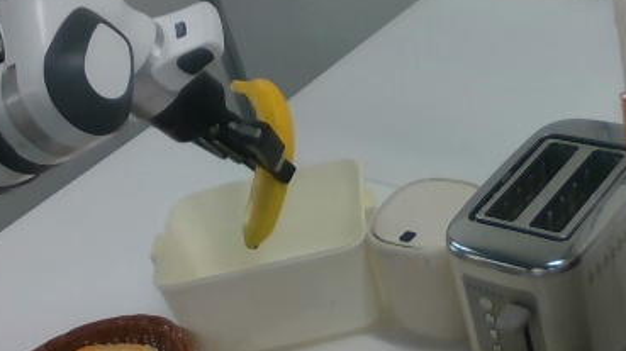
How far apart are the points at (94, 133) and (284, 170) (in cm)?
27.3
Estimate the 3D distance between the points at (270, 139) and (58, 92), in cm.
25.3
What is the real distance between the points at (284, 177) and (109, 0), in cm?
27.8
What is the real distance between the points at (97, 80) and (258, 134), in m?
0.203
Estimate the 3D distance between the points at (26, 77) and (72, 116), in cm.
4.8
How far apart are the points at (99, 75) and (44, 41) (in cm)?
5.0
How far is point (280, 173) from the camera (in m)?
1.087
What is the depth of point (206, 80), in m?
0.997
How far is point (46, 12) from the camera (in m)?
0.848
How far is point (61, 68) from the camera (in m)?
0.824
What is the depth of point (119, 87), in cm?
85.8
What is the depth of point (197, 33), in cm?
94.2
